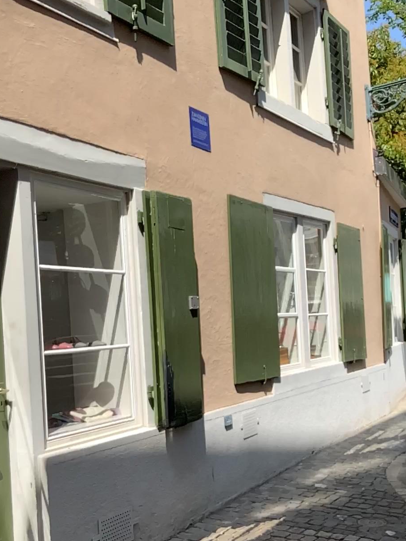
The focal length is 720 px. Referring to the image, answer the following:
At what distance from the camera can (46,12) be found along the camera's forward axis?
13.4 ft

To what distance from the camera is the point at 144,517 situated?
170 inches

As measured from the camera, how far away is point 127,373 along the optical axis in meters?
4.56

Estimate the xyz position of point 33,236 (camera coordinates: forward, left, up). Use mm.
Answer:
(3852, 892, 175)

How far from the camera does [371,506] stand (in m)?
4.79

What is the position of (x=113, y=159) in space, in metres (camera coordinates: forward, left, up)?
(4.37, 0.53, 0.66)

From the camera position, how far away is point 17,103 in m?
3.81

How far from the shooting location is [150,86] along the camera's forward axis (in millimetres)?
5064

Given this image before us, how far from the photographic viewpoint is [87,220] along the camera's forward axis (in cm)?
472

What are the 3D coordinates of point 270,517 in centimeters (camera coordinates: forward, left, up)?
(473, -46, -167)

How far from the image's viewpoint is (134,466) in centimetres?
435

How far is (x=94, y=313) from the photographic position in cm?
476
